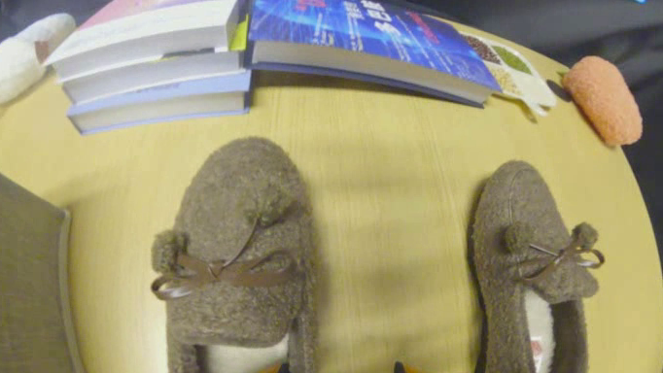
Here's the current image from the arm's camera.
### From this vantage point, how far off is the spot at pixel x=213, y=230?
142 millimetres.

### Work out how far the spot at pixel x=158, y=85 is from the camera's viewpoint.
224 millimetres.

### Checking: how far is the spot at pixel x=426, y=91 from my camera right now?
308 millimetres.

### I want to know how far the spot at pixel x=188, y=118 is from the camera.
255 millimetres.

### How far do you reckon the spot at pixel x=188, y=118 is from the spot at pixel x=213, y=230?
163 millimetres.

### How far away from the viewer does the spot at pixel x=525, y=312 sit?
153 millimetres.

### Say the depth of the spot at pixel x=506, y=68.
392 millimetres.

